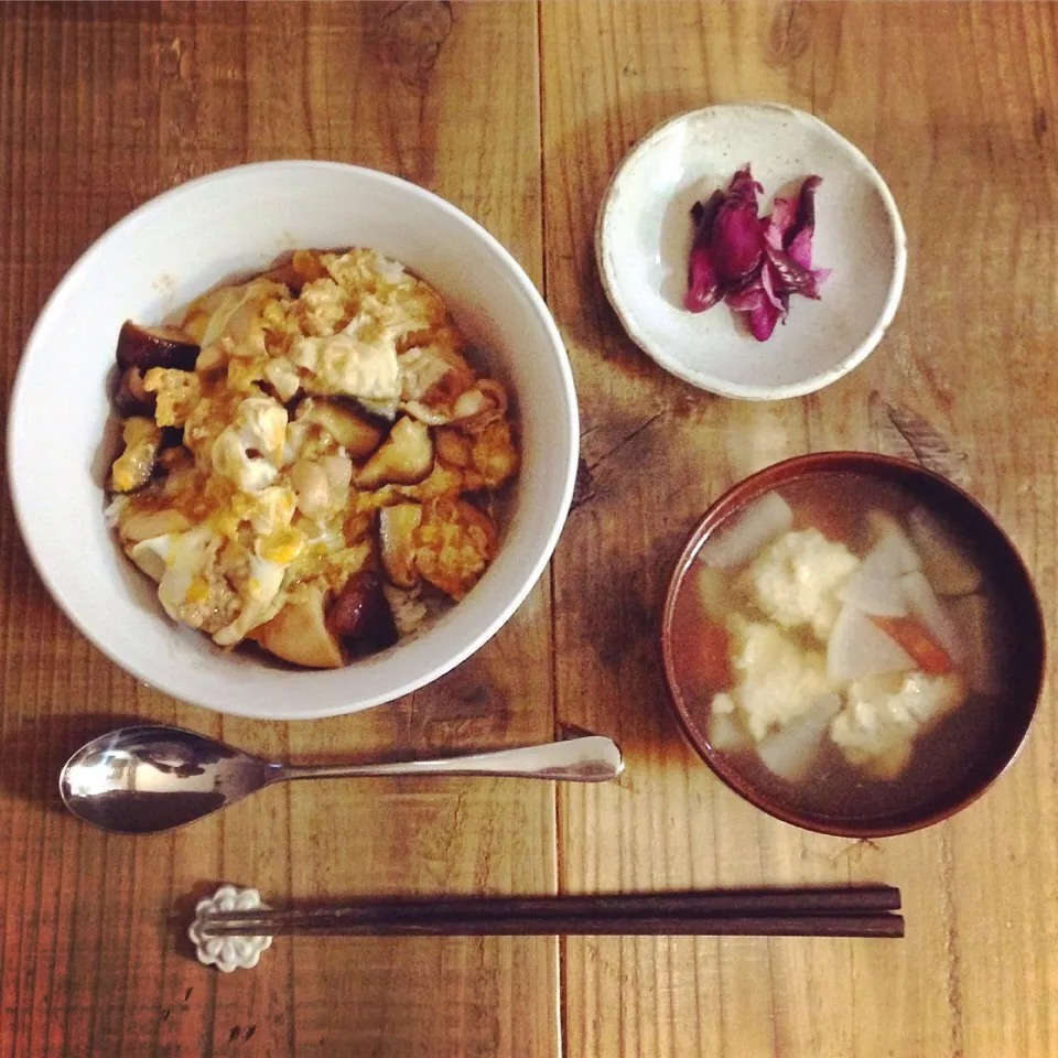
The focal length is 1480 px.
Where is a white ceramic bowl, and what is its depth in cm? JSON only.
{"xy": [193, 267], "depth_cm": 46.9}
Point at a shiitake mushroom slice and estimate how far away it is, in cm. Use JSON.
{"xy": [344, 425], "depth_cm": 46.3}
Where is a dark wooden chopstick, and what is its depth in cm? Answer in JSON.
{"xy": [598, 914], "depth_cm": 48.0}
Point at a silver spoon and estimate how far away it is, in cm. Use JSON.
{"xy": [226, 775], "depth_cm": 48.2}
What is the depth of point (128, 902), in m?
0.484
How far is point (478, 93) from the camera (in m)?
0.529
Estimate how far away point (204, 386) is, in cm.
46.5
